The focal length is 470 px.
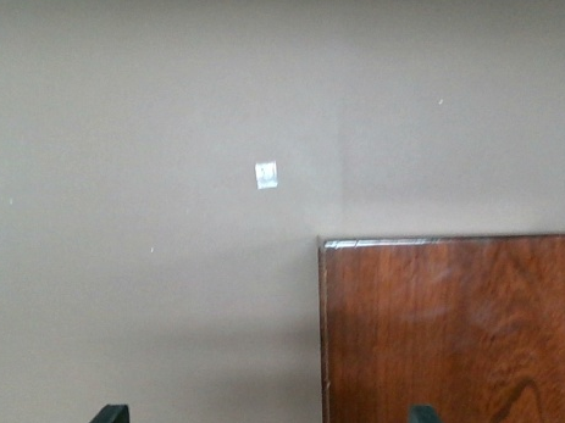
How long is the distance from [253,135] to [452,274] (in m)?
0.309

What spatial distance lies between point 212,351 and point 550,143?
483 millimetres

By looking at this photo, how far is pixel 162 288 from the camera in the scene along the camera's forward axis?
0.578 meters

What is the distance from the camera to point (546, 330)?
0.356 meters

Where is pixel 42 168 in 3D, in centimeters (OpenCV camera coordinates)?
(-29.3, -5.2, 58.9)

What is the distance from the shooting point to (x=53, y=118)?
1.937 ft

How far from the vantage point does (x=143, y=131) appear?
0.585 m

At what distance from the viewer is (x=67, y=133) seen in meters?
0.589

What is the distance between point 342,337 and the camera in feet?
1.183

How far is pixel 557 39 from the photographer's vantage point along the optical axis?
568mm

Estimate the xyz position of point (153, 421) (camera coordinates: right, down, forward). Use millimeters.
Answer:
(-159, 259, 572)

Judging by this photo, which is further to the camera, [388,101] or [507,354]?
[388,101]

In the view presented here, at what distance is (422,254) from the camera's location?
0.361 meters

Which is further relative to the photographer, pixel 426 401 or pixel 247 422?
pixel 247 422

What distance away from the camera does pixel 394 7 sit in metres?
0.577

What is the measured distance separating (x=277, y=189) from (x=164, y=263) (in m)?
0.165

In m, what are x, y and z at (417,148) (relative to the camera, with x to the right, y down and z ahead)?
(0.164, -0.076, 0.571)

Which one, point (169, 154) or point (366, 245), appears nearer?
point (366, 245)

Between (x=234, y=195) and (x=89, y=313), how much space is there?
9.07 inches

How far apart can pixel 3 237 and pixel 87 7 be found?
0.978ft

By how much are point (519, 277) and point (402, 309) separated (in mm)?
95
